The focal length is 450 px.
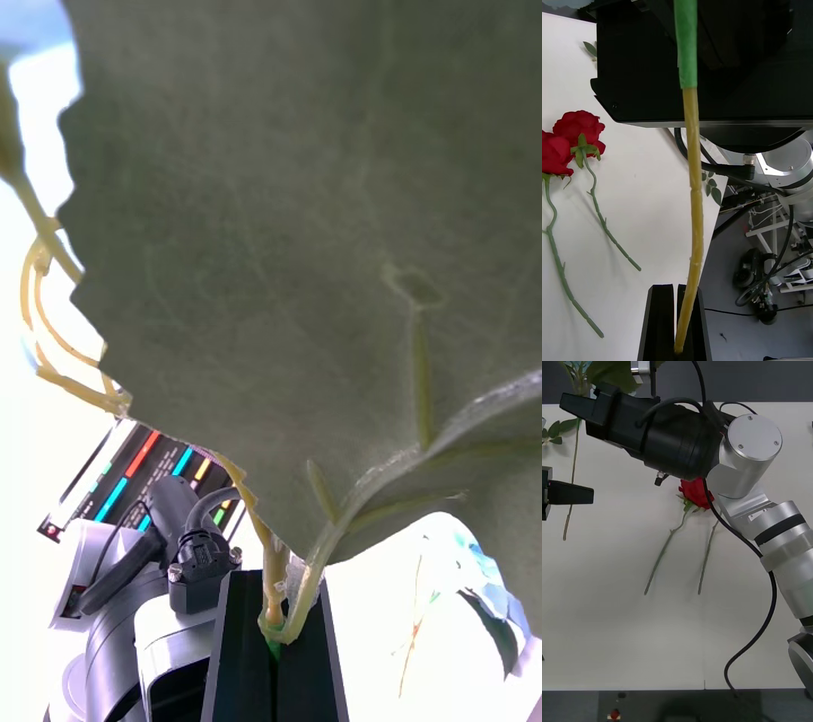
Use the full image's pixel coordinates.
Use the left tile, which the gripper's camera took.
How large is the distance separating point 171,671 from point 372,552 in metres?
0.56

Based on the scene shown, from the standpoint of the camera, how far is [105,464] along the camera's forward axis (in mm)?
1792

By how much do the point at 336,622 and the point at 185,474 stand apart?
4.156 ft

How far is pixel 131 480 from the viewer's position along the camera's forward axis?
5.761 feet

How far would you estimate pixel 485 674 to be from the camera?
43.2cm

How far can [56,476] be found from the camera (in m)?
2.04

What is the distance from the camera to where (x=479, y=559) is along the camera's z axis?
0.39 meters

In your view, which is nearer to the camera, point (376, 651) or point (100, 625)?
point (100, 625)

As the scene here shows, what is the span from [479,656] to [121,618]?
40.5 centimetres

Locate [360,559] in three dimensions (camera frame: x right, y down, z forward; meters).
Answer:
(0.133, 0.276, 0.620)

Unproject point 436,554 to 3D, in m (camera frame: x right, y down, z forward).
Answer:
(0.160, 0.180, 0.411)

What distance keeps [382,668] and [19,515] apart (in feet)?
6.46

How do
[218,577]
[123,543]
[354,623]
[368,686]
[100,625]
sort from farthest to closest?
[354,623] > [368,686] > [123,543] > [100,625] > [218,577]

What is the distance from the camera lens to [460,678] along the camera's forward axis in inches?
17.97

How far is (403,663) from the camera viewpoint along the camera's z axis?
54.3 centimetres

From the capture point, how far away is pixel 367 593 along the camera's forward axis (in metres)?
0.62

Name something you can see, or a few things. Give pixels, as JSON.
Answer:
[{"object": "large green leaf", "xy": [305, 226]}]

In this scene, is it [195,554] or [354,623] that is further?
[354,623]
